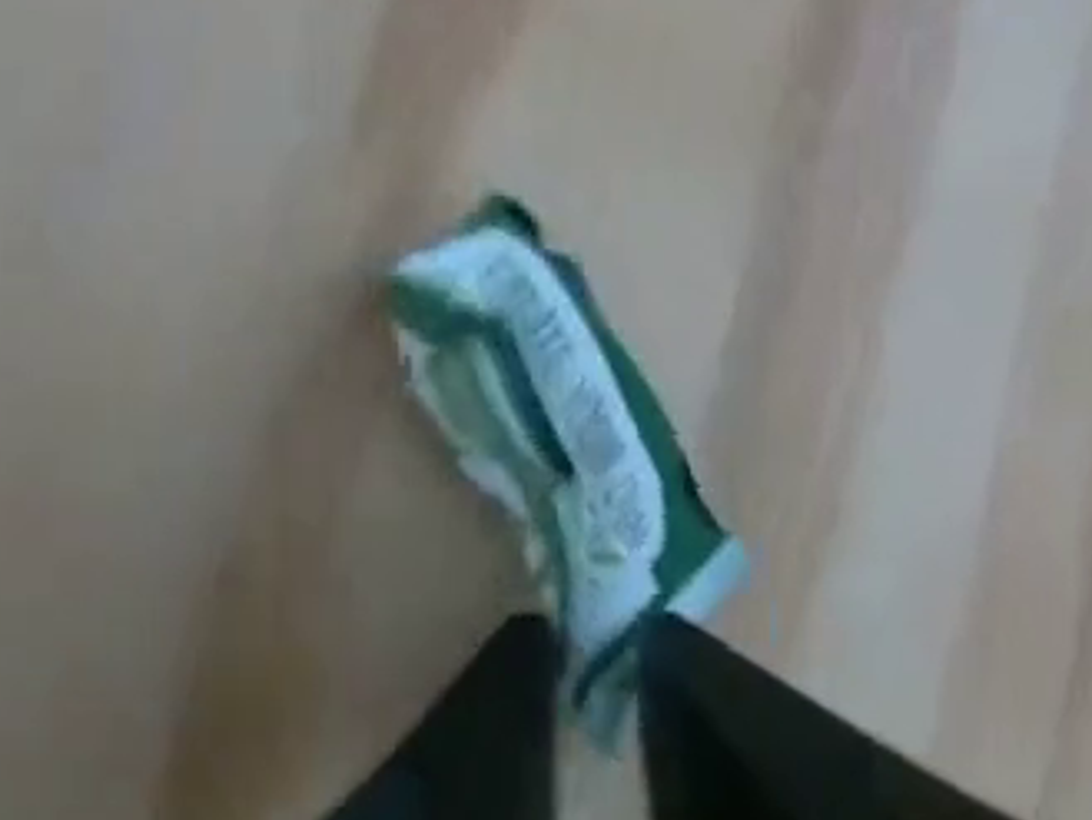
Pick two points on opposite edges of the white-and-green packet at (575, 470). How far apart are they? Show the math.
Real size ≈ 3.9 cm
Endpoints: (458, 234), (649, 617)
Size in the image = sqrt((649 - 458)^2 + (617 - 234)^2) = 428 px
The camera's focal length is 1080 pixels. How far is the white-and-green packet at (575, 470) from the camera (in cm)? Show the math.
Distance = focal length * real size / size in the image = 1080 * 3.9 / 428 = 9.8 cm
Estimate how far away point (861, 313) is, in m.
0.13
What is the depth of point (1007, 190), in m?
0.14
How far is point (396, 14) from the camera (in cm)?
10.3
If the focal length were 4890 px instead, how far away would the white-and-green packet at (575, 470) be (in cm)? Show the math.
Distance = focal length * real size / size in the image = 4890 * 3.9 / 428 = 44.6 cm
